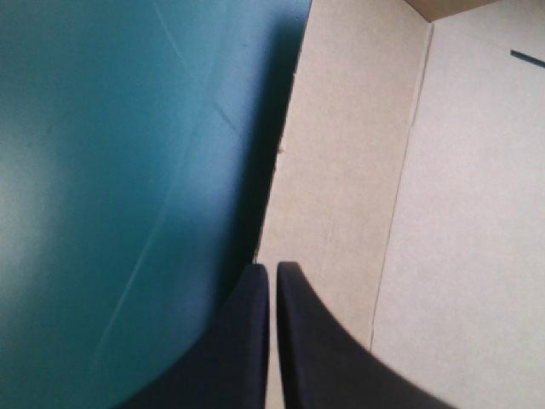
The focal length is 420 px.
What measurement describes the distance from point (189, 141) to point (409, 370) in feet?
0.638

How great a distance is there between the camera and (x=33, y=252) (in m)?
0.194

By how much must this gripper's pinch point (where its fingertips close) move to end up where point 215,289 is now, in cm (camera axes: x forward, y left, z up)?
(10.5, 3.0, -2.5)

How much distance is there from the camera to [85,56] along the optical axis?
0.201 m

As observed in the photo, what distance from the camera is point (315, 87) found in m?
0.215

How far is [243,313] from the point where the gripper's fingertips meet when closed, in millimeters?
33

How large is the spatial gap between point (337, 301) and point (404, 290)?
0.181 feet

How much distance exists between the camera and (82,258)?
201 mm

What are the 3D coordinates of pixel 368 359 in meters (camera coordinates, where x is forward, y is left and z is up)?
(0.072, -0.017, -0.030)

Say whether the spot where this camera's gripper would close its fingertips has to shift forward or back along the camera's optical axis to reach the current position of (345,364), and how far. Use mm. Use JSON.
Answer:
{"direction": "back", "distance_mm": 50}

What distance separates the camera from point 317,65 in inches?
8.48

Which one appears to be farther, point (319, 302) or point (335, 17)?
point (335, 17)

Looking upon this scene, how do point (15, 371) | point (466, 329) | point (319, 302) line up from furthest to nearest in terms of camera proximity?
point (466, 329), point (15, 371), point (319, 302)

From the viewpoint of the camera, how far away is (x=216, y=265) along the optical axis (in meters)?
0.225

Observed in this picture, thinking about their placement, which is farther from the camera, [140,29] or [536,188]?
[536,188]

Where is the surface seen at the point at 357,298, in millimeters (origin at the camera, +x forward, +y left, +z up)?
(245, -51, -67)

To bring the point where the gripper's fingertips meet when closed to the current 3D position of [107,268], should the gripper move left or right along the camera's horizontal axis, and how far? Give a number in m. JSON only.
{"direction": "left", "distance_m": 0.080}

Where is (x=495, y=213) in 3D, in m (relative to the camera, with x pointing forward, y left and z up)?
(0.281, -0.149, -0.020)

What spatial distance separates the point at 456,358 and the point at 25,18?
30.8 centimetres

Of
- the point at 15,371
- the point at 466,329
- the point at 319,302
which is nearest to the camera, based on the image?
the point at 319,302

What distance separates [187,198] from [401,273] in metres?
0.140

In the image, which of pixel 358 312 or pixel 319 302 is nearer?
pixel 319 302

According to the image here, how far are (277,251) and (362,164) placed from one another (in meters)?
0.076

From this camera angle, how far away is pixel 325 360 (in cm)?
7.1

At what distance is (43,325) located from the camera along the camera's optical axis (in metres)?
0.196

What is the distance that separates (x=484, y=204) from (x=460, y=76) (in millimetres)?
85

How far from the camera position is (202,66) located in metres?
0.221
